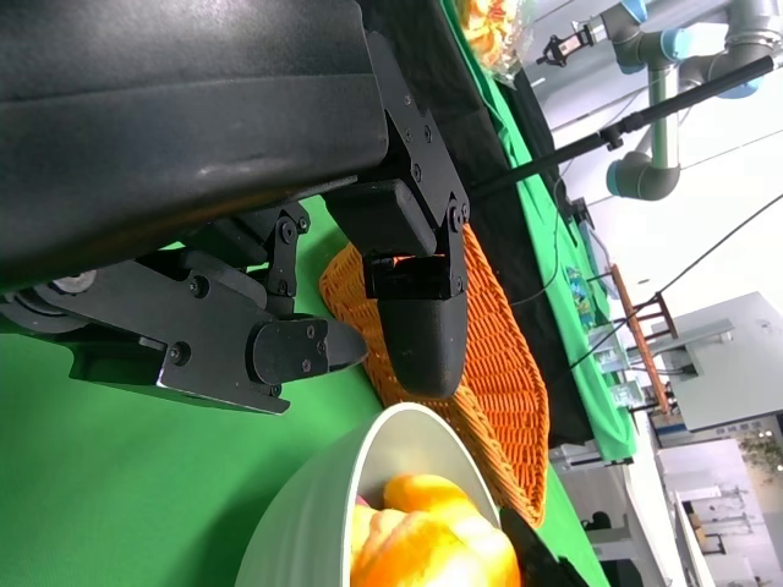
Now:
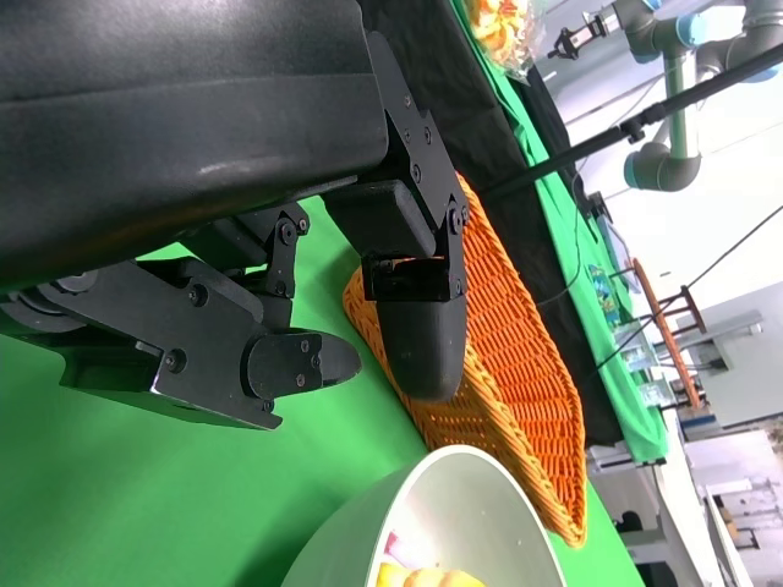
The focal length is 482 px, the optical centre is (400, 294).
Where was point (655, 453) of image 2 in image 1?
[623, 452]
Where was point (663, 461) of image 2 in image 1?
[631, 461]
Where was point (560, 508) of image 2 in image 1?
[519, 490]
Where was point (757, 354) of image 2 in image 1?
[726, 361]
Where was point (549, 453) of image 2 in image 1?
[514, 441]
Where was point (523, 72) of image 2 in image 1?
[510, 76]
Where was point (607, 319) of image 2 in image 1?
[582, 321]
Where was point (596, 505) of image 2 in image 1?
[559, 496]
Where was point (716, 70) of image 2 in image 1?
[697, 84]
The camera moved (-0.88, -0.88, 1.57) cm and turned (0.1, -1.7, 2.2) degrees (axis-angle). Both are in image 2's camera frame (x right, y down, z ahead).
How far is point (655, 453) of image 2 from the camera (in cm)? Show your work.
In image 1: (623, 452)
Lens distortion: small
Without the rotation = (623, 452) rotated by (-0.1, 1.7, -2.2) degrees = (647, 446)
Parallax in x = 647 - 655 = -8 px, too small to triangulate
Depth by eye ~ 94.1 cm
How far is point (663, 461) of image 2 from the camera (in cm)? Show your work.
In image 1: (631, 461)
Lens distortion: small
Without the rotation = (631, 461) rotated by (-0.1, 1.7, -2.2) degrees = (655, 455)
Parallax in x = 655 - 663 = -8 px, too small to triangulate
Depth by eye ~ 95.9 cm
